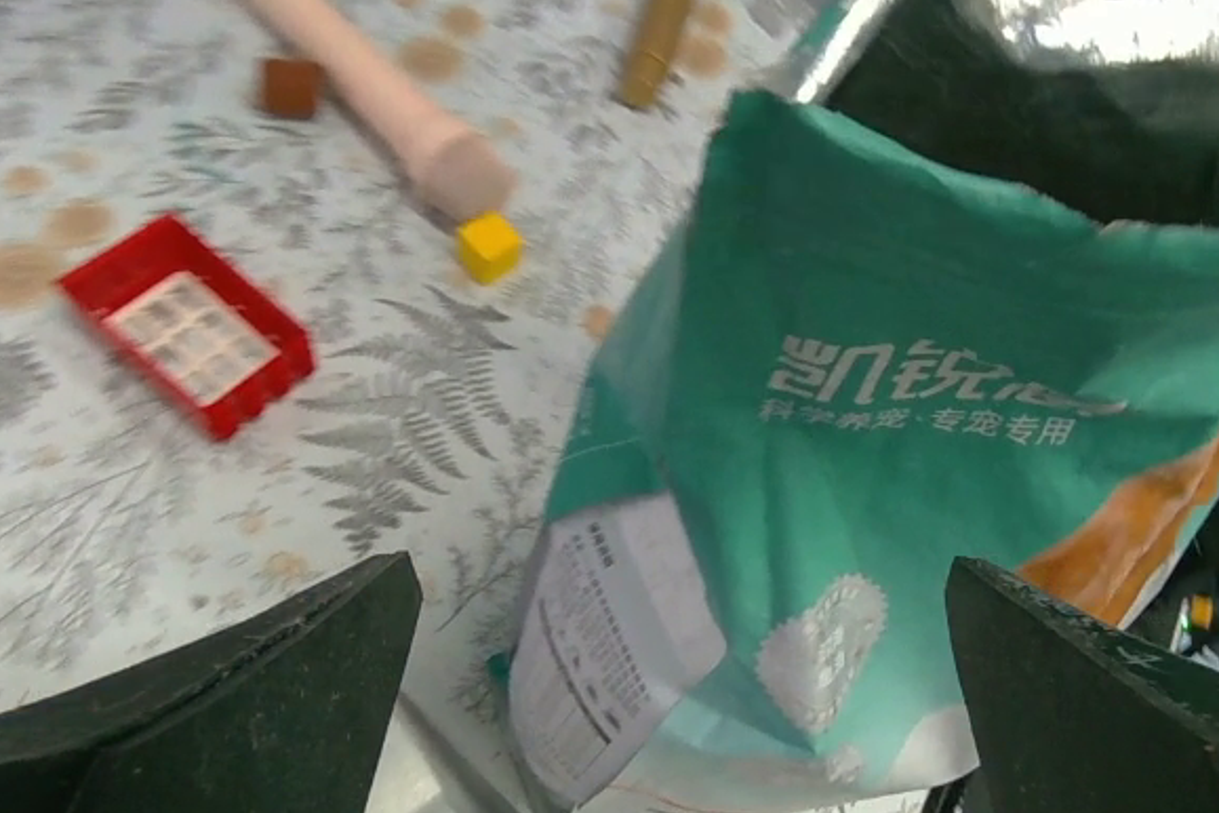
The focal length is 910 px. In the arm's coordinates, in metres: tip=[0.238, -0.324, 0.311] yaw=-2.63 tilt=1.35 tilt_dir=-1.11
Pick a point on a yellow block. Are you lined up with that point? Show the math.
Yellow block: pixel (485, 234)
Spot straight below the gripper: (522, 795)
Gap right in the image ≈ -0.048 m
Gap up in the image ≈ 0.282 m
Image right, in the arm's axes = (cos(yaw), sin(yaw)) = (cos(-2.63), sin(-2.63)) = (-0.872, -0.490)
Image up, in the arm's axes = (-sin(yaw), cos(yaw)) = (0.490, -0.872)
Move = gap right * image right + gap up * image up = -0.048 * (-0.872, -0.490) + 0.282 * (0.490, -0.872) = (0.180, -0.222) m
Goal = tip + move = (0.238, -0.324) + (0.180, -0.222) = (0.418, -0.546) m
Distance to move = sqrt(0.180^2 + (-0.222)^2) = 0.286 m
Lined up (within 0.02 m)? 0.286 >= 0.02, so no
